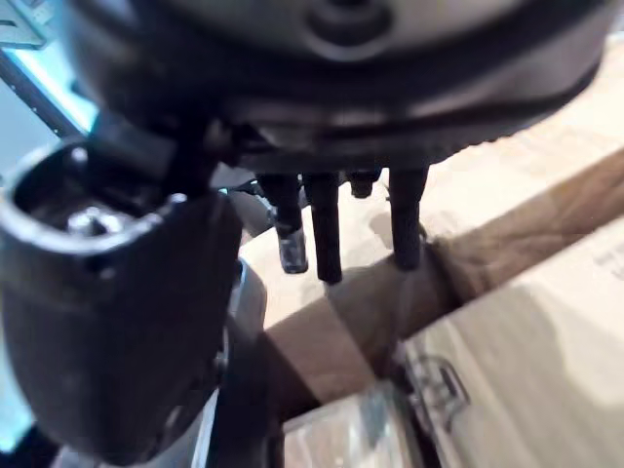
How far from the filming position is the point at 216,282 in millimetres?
65

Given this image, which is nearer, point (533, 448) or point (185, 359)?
point (185, 359)

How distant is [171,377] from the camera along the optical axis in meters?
0.061

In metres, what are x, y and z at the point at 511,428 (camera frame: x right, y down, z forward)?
(0.061, 0.060, 0.094)

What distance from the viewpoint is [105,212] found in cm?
5.3

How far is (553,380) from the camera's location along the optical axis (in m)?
0.097

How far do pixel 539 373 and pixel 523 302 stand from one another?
30 millimetres

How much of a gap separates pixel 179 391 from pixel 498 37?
0.087m

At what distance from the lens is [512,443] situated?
0.091 m

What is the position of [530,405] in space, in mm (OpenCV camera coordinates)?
(68, 54, 95)

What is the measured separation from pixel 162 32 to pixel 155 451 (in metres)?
0.081

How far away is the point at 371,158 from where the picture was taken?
0.209 feet

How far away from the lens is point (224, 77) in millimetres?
47

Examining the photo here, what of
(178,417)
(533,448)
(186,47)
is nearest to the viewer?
(186,47)

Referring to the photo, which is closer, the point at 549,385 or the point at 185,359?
the point at 185,359

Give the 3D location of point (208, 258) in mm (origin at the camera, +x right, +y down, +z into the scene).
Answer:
(-23, 4, 61)

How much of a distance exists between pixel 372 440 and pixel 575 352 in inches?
3.08

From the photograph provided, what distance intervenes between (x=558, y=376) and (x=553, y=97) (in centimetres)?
9.1

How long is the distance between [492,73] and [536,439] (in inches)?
4.08

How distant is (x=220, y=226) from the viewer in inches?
2.45

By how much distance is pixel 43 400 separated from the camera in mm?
57

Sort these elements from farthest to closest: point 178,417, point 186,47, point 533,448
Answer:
point 533,448
point 178,417
point 186,47
